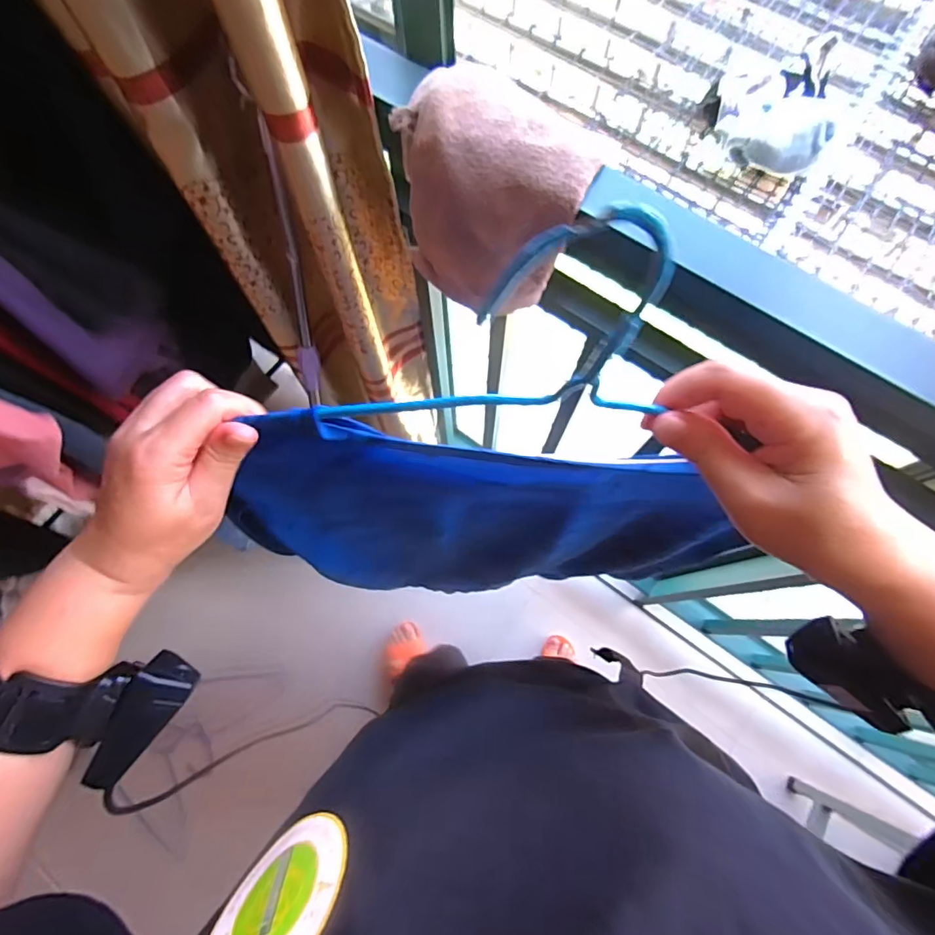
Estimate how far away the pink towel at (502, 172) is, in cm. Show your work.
Opposite edges: (541, 100), (423, 277)
Actual span ≈ 19.3 cm
Apparent span = √((541 - 423)² + (277 - 100)²) = 213 px
Focal length ≈ 500 px
Depth = focal length · actual span / apparent span = 500 · 19.3 / 213 = 45.3 cm
